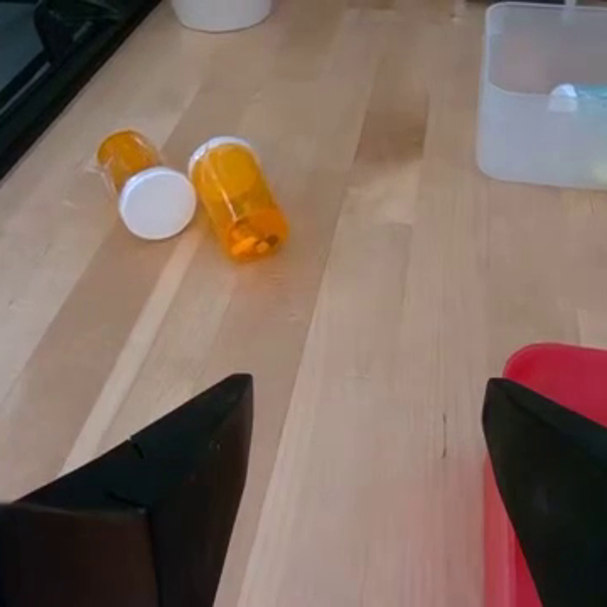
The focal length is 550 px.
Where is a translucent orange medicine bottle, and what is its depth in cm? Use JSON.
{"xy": [228, 179], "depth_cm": 31.8}
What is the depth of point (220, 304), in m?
0.31
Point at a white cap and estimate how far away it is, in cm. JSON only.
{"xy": [157, 199], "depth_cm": 32.0}
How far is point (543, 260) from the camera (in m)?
0.32
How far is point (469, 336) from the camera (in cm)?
29.1
